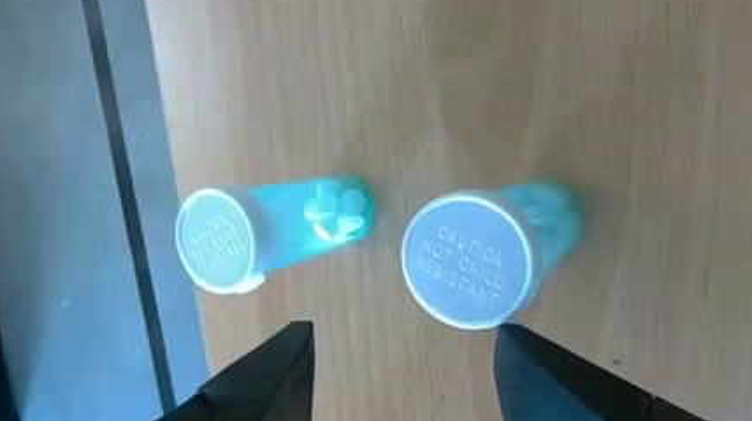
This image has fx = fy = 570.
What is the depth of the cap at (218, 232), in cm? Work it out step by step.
Physical size: about 2.6 cm
Opposite edges: (217, 188), (221, 293)
Apparent size = sqrt((221 - 217)^2 + (293 - 188)^2) = 105 px
Depth = focal length * physical size / apparent size = 570 * 2.6 / 105 = 14.1 cm
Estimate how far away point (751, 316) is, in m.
0.135
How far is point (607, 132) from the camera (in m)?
0.143
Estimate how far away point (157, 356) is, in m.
1.818
